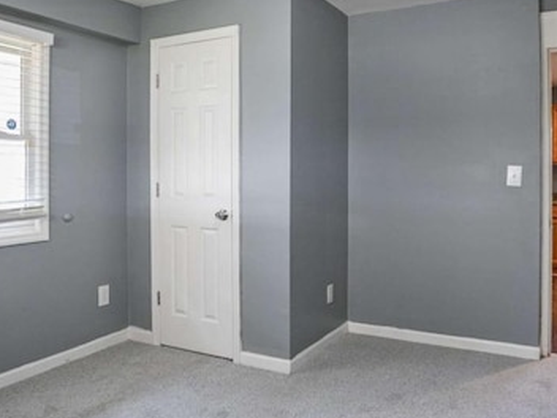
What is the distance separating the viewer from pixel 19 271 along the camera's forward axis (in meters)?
3.09

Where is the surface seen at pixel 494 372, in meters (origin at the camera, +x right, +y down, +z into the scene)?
(1.31, 0.98, 3.13)

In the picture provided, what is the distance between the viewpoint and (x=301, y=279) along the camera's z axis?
3.33 meters

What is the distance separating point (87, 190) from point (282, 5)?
70.1 inches

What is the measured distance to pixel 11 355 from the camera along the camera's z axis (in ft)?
10.1

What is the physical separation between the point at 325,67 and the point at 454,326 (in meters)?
2.03

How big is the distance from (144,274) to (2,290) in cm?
98

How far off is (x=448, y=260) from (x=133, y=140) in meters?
2.42

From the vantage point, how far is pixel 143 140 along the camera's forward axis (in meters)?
3.70

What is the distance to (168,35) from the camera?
3.51 meters

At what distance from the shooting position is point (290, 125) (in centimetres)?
311

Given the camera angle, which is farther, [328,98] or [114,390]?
[328,98]

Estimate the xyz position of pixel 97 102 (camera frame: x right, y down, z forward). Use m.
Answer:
(-1.24, -0.74, 3.53)

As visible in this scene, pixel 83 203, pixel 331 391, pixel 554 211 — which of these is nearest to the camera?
pixel 331 391

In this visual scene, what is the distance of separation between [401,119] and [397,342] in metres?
1.61

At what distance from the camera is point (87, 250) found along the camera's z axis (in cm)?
353

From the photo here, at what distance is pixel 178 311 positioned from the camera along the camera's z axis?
3.62 metres

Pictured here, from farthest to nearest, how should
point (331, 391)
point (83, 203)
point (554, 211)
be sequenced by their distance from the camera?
point (554, 211) > point (83, 203) > point (331, 391)

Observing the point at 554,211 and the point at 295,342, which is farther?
the point at 554,211

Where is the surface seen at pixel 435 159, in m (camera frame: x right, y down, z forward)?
(1.12, -0.36, 3.59)

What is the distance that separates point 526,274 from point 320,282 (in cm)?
136

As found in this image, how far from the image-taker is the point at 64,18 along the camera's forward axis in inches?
122
